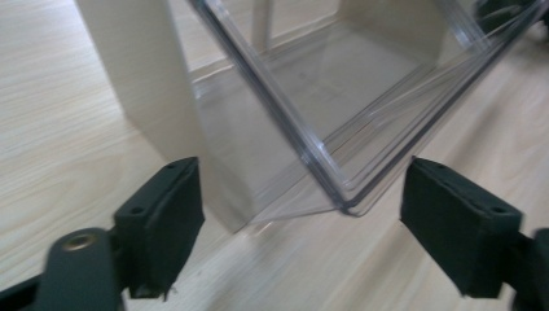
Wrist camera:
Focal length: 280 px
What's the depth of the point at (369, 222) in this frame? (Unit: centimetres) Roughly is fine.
16 centimetres.
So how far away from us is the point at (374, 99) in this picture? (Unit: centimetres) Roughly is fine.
24 centimetres.
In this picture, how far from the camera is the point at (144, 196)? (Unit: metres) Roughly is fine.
0.07 metres.
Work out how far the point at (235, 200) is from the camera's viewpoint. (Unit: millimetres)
144 millimetres.
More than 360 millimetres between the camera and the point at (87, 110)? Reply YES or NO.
NO.
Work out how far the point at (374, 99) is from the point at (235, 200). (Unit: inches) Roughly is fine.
6 inches.
